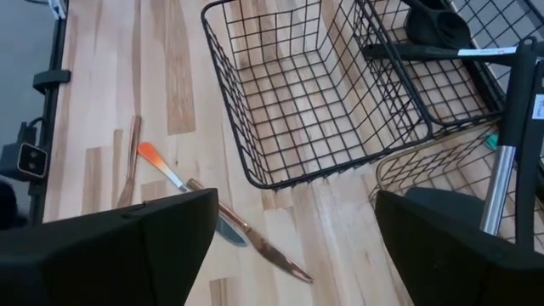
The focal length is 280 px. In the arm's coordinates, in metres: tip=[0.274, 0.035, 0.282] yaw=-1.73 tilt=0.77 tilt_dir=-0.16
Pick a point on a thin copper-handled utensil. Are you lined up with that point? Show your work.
Thin copper-handled utensil: at (270, 253)
Spot straight below the gripper: (279, 253)
Gap right in the picture ~ -0.013 m
Gap up in the picture ~ -0.001 m
Picture right, in the arm's axes = (cos(yaw), sin(yaw)) = (cos(-1.73), sin(-1.73)) = (-0.159, -0.987)
Picture up, in the arm's axes = (-sin(yaw), cos(yaw)) = (0.987, -0.159)
Move = gap right * picture right + gap up * picture up = -0.013 * (-0.159, -0.987) + (-0.001) * (0.987, -0.159) = (0.001, 0.013) m
Target = tip + move = (0.274, 0.035) + (0.001, 0.013) = (0.275, 0.048) m
Length of the move = sqrt(0.001**2 + 0.013**2) = 0.013 m
Lined up (within 0.02 m)? 0.013 < 0.02, so yes
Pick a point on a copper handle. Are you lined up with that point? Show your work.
Copper handle: at (193, 184)
Spot straight below the gripper: (279, 253)
Gap right in the picture ~ -0.130 m
Gap up in the picture ~ 0.099 m
Picture right, in the arm's axes = (cos(yaw), sin(yaw)) = (cos(-1.73), sin(-1.73)) = (-0.159, -0.987)
Picture up, in the arm's axes = (-sin(yaw), cos(yaw)) = (0.987, -0.159)
Move = gap right * picture right + gap up * picture up = -0.130 * (-0.159, -0.987) + 0.099 * (0.987, -0.159) = (0.118, 0.113) m
Target = tip + move = (0.274, 0.035) + (0.118, 0.113) = (0.392, 0.148) m
Length of the move = sqrt(0.118**2 + 0.113**2) = 0.163 m
Lined up (within 0.02 m)? 0.163 >= 0.02, so no
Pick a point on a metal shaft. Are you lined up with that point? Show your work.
Metal shaft: at (501, 173)
Spot straight below the gripper: (279, 253)
Gap right in the picture ~ 0.255 m
Gap up in the picture ~ 0.079 m
Picture right, in the arm's axes = (cos(yaw), sin(yaw)) = (cos(-1.73), sin(-1.73)) = (-0.159, -0.987)
Picture up, in the arm's axes = (-sin(yaw), cos(yaw)) = (0.987, -0.159)
Move = gap right * picture right + gap up * picture up = 0.255 * (-0.159, -0.987) + 0.079 * (0.987, -0.159) = (0.037, -0.264) m
Target = tip + move = (0.274, 0.035) + (0.037, -0.264) = (0.311, -0.229) m
Length of the move = sqrt(0.037**2 + (-0.264)**2) = 0.267 m
Lined up (within 0.02 m)? 0.267 >= 0.02, so no
